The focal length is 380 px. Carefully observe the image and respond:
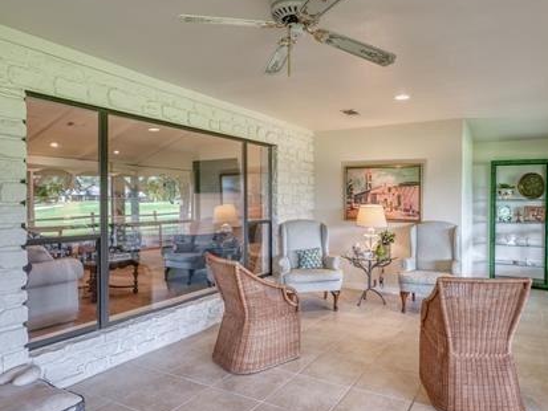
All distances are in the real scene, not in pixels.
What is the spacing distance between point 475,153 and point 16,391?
6327 mm

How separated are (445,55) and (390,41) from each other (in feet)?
1.67

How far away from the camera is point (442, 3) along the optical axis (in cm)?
194

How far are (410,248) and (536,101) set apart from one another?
88.6 inches

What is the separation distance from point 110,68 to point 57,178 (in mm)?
975

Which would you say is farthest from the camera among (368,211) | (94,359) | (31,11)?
(368,211)

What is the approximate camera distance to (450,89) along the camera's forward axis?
11.3 feet

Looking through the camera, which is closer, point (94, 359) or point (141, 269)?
point (94, 359)

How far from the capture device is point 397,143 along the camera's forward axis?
5219mm

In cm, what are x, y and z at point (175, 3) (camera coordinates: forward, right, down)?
(218, -52, -112)

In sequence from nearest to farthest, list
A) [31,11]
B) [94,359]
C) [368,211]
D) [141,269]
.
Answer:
[31,11] → [94,359] → [141,269] → [368,211]

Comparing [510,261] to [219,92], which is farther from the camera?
[510,261]

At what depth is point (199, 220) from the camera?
4586 mm

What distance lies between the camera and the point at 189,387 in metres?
2.91

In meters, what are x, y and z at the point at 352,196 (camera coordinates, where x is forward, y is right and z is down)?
(5.60, 1.21, -0.13)

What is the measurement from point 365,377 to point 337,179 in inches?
133

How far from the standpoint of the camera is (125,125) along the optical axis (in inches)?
141

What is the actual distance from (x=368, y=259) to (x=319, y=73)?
2.62 metres

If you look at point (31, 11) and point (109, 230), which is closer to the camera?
point (31, 11)

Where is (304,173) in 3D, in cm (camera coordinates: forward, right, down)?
(584, 50, -51)

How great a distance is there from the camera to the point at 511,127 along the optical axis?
4912 millimetres

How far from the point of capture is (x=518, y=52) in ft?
8.21

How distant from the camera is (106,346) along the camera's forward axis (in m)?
3.30
